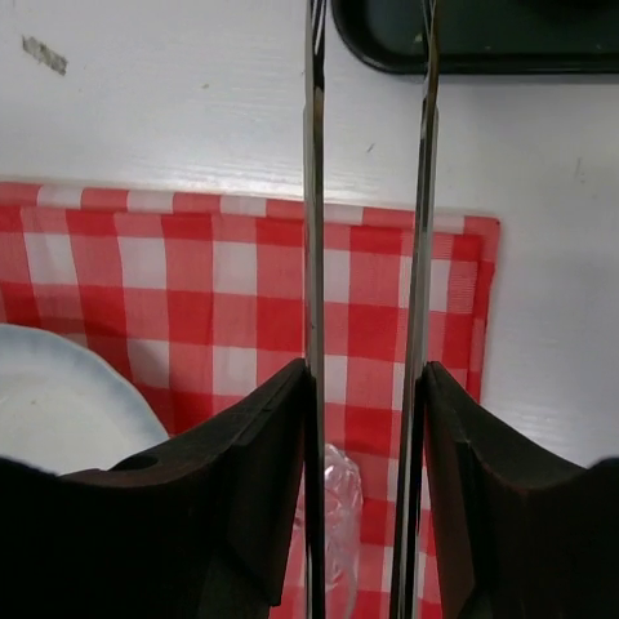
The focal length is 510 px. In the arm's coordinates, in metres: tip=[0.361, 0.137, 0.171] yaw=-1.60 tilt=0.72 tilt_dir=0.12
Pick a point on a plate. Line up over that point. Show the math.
Plate: at (45, 405)
Going straight down, the gripper lands at: (409, 301)
Gap right in the image ≈ -0.241 m
Gap up in the image ≈ -0.074 m
Image right, in the arm's axes = (cos(yaw), sin(yaw)) = (cos(-1.60), sin(-1.60)) = (-0.029, -1.000)
Image up, in the arm's axes = (-sin(yaw), cos(yaw)) = (1.000, -0.029)
Move = gap right × image right + gap up × image up = -0.241 × (-0.029, -1.000) + (-0.074) × (1.000, -0.029) = (-0.067, 0.243) m
Target = tip + move = (0.361, 0.137) + (-0.067, 0.243) = (0.294, 0.380) m
Length of the move = √((-0.067)² + 0.243²) = 0.252 m
Lined up to begin with (within 0.02 m)? 0.252 ≥ 0.02, so no
